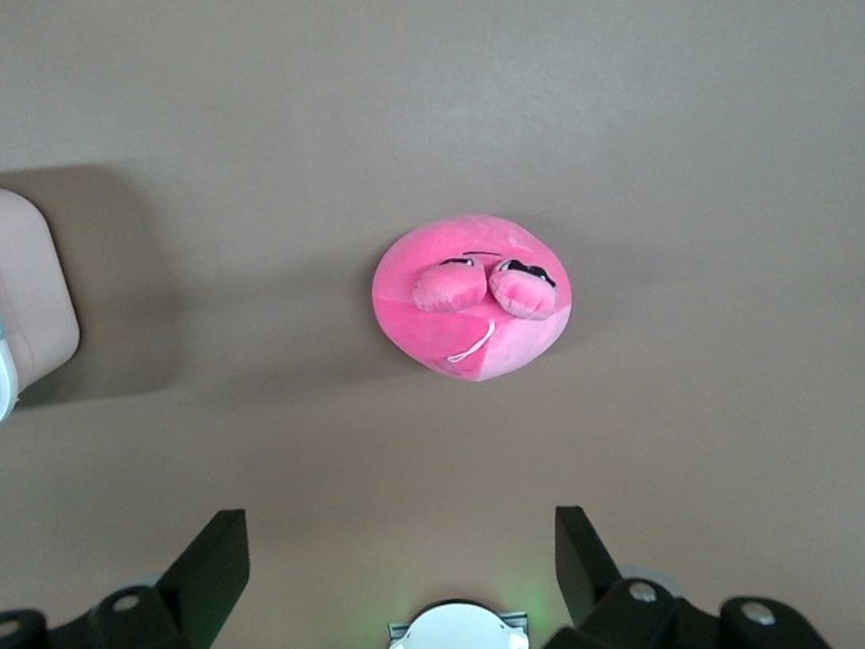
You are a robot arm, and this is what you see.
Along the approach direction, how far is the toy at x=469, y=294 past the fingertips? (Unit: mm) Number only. 225
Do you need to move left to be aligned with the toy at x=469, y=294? No.
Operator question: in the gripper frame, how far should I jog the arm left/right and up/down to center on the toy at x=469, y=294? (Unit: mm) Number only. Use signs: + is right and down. 37, -58
